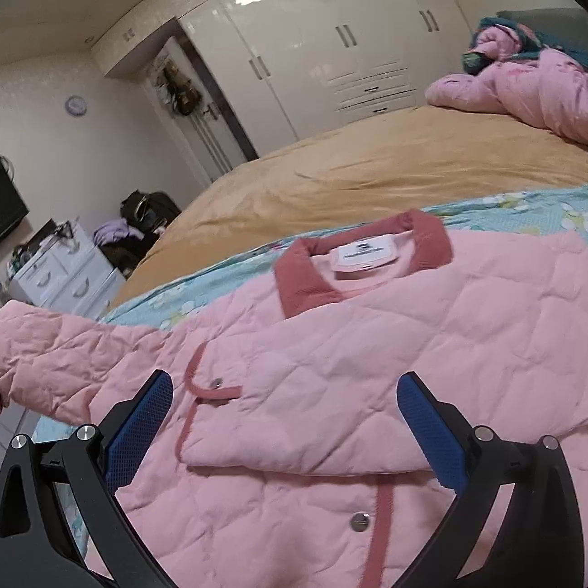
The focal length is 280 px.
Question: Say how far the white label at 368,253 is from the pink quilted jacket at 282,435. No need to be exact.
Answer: It comes to 25 cm.

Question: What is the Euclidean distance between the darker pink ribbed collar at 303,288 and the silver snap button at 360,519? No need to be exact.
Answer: The distance is about 25 cm.

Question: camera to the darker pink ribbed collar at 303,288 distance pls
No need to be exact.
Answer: Approximately 33 cm.

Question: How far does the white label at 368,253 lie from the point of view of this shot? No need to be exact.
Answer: 34 cm.

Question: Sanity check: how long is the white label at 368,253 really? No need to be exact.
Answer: Looks like 9 cm.

